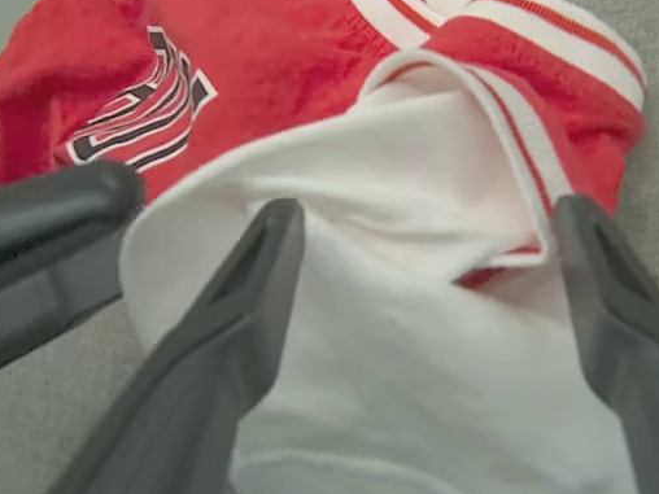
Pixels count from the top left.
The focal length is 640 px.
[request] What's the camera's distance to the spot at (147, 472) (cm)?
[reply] 7.0cm
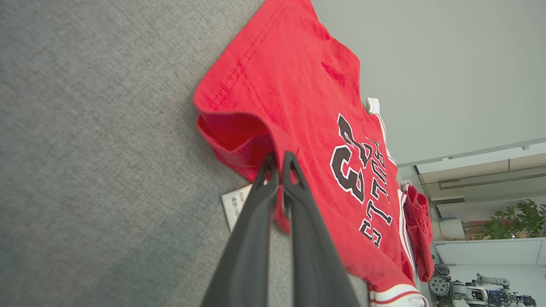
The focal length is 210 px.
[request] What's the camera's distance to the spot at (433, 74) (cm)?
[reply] 62.5cm
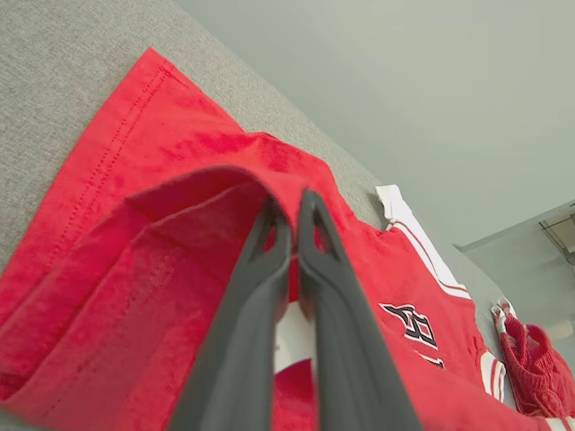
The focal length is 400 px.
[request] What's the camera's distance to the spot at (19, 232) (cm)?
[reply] 13.9cm
